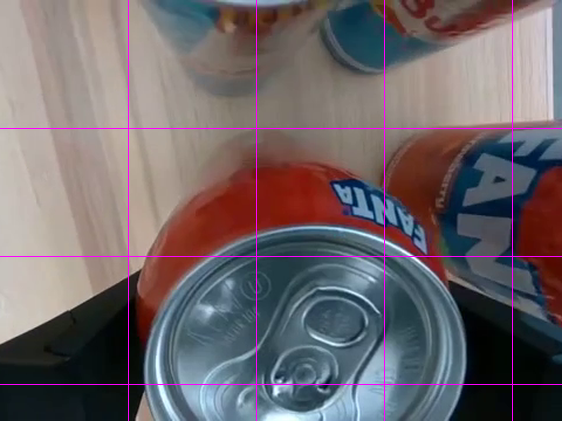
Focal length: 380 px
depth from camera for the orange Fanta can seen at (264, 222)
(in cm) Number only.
6.8
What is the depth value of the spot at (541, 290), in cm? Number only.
10.4
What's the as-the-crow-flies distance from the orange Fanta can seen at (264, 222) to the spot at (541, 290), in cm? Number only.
8.1
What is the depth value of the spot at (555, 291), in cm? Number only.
10.1
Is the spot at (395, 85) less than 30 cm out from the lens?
Yes
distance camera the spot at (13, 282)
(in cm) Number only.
22.5
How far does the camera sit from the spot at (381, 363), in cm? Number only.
7.5
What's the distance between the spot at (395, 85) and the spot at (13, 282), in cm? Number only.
25.3
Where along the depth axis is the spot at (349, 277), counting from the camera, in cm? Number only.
7.1
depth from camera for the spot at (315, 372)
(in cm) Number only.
7.4
